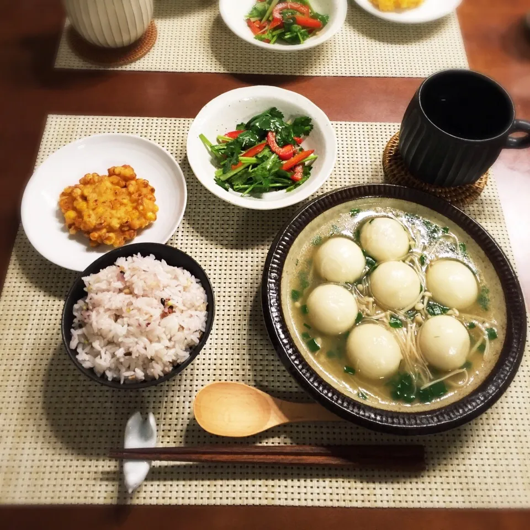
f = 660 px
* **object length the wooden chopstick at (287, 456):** 0.232 m
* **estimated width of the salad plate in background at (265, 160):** 0.134 m
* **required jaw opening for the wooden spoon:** 0.037 m
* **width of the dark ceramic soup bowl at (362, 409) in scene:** 0.200 m
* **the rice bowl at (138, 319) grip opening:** 0.106 m
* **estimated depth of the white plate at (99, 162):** 0.599 m
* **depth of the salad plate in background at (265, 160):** 0.589 m
